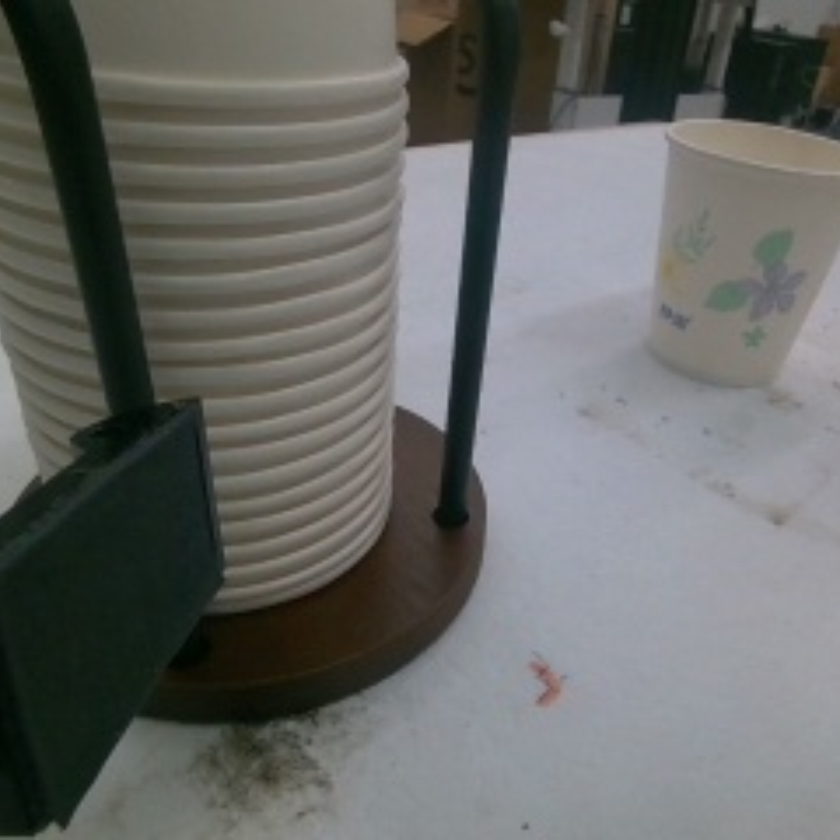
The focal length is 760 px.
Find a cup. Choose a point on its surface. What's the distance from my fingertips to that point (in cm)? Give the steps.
Where the fingertips would meet: pixel (572, 469), depth ≈ 11.4 cm
Cup: pixel (768, 183), depth ≈ 23.3 cm
Ahead = object depth - fingertip depth = 23.3 - 11.4 = 11.9 cm
Right of the fingertips ≈ 7.0 cm
Down from the fingertips ≈ -8.0 cm
Straight-line distance = sqrt(ahead^2 + right^2 + down^2) = sqrt(11.9^2 + 7.0^2 + (-8.0)^2) = 16.0 cm
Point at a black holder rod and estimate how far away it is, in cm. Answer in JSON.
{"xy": [463, 411], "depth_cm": 16.2}
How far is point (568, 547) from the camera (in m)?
0.194
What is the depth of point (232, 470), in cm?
13.2
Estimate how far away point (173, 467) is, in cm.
7.9
